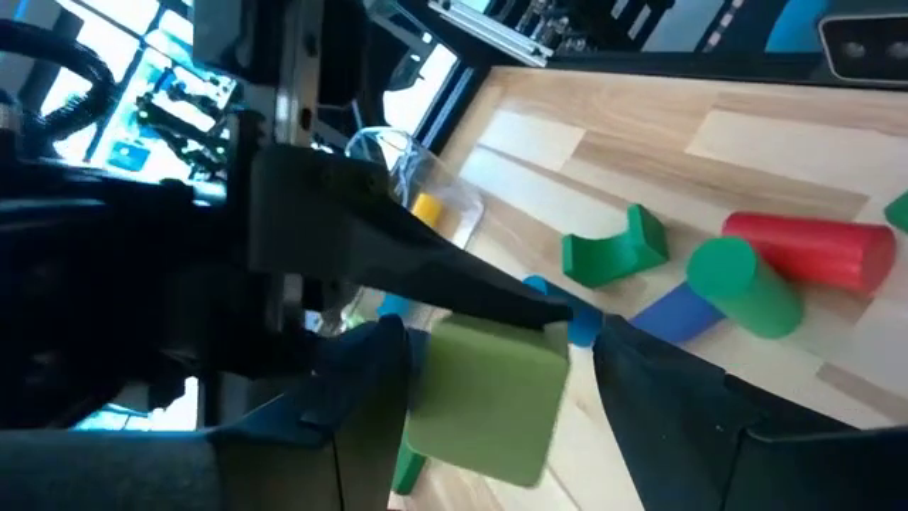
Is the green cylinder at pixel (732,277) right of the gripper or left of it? right
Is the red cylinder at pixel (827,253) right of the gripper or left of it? right
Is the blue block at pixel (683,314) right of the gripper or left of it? right
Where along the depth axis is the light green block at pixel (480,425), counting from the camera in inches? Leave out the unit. 3.8
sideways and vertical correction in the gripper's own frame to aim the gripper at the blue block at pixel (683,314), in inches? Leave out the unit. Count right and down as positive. +4.4, +2.2
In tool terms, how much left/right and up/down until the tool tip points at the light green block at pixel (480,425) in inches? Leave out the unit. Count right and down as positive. -0.2, +0.4
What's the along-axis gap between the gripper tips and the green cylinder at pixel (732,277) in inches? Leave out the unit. 3.2
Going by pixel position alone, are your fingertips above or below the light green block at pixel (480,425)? above
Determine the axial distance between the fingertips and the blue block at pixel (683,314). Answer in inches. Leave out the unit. 5.0
